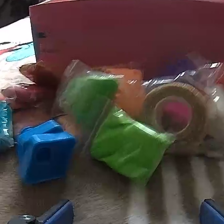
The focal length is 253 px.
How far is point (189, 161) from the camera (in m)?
0.193
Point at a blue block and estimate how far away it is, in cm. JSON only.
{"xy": [45, 151], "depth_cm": 16.1}
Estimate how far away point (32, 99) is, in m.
0.221
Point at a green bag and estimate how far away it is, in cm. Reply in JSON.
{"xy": [129, 151], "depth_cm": 17.2}
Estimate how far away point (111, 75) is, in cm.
19.4
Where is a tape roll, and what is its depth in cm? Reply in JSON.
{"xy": [181, 114], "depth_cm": 18.3}
